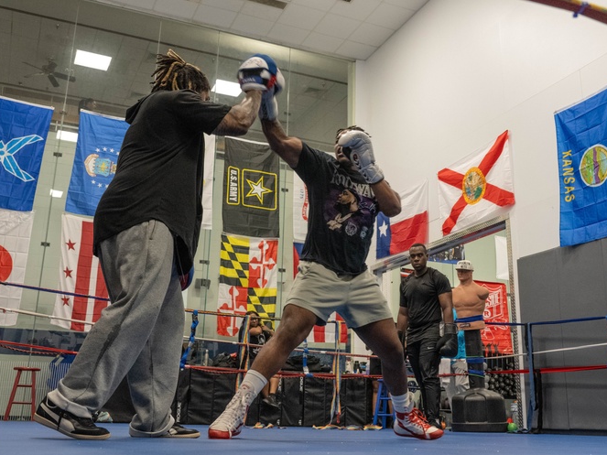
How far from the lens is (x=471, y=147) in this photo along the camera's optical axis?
6.64 m

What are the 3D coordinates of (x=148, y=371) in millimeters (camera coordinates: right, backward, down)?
(-508, -2158, 472)

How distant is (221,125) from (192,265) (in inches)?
19.3

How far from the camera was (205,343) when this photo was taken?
23.8 feet

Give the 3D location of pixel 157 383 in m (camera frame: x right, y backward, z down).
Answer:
(-0.48, -2.17, 0.51)

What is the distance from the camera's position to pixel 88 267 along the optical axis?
7.10m

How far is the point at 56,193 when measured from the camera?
7.36 m

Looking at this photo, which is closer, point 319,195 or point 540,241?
point 319,195

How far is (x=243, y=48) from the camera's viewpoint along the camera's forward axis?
8881mm

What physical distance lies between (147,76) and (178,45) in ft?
1.93

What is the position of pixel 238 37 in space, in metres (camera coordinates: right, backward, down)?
(-0.90, -8.82, -2.63)

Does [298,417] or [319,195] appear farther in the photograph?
[298,417]

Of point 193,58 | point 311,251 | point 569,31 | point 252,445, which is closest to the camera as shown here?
point 252,445

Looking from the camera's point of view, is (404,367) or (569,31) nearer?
(404,367)

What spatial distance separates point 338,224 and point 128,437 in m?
1.09

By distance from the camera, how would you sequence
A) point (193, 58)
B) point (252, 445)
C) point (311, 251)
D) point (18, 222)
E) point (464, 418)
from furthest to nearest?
point (193, 58), point (18, 222), point (464, 418), point (311, 251), point (252, 445)

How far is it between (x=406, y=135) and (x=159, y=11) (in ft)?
11.8

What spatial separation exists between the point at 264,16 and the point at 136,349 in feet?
23.2

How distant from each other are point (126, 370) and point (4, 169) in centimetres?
585

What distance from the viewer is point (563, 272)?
17.2 feet

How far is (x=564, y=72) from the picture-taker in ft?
18.0

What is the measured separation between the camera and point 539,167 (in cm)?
563

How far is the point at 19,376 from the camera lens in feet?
21.1
